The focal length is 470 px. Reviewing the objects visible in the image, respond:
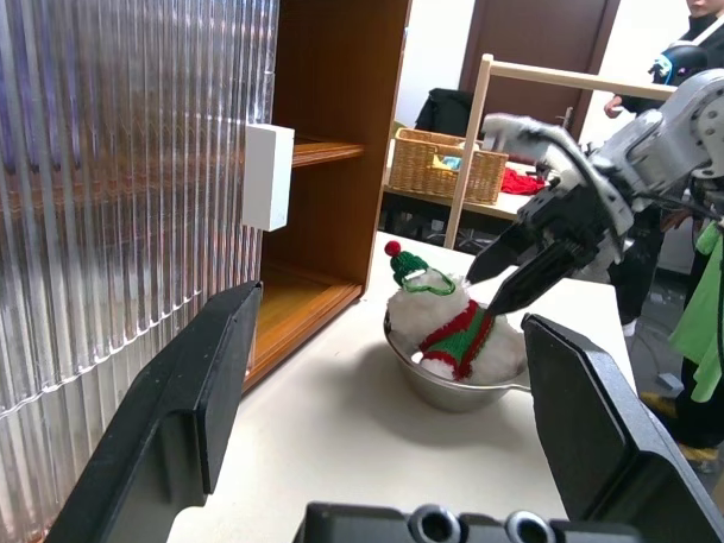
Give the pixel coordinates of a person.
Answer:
(716, 265)

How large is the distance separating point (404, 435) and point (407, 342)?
71 millimetres

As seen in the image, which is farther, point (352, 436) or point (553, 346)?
point (352, 436)

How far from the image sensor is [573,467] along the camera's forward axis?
0.083 meters

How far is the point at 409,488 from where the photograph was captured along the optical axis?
0.290m

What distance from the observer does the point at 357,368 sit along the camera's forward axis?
40.2 centimetres

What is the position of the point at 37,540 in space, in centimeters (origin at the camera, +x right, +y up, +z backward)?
(-12.6, -10.5, -18.0)

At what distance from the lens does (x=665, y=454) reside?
66 millimetres

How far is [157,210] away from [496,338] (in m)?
0.256

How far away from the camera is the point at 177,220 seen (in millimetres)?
206

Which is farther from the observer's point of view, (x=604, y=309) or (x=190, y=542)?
(x=604, y=309)

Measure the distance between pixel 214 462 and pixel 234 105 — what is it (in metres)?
0.184

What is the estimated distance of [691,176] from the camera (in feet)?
1.089

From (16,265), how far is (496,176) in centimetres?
114.5

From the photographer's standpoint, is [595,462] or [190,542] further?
[190,542]

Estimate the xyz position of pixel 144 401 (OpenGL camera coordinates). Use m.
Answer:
(-0.032, -0.019, -0.068)

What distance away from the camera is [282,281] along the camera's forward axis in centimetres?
49.7

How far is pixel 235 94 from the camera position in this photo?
0.722 feet

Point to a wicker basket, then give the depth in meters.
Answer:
(445, 175), 1.209 meters
